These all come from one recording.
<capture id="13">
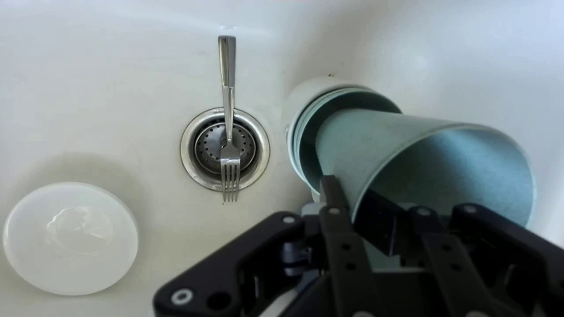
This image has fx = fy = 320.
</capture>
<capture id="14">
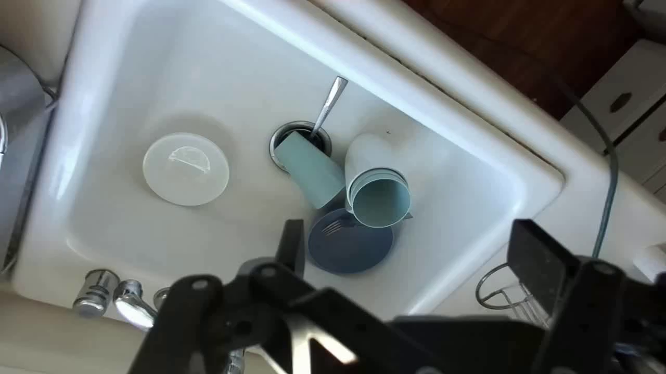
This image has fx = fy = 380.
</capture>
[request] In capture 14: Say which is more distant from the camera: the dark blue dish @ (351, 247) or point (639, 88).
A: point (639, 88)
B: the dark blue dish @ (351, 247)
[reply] A
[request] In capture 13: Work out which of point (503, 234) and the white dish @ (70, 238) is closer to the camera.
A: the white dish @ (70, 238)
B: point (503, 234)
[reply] B
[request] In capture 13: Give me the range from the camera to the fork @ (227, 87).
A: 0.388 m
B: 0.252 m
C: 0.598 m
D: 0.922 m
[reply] A
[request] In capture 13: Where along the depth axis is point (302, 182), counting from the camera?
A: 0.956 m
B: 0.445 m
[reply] B
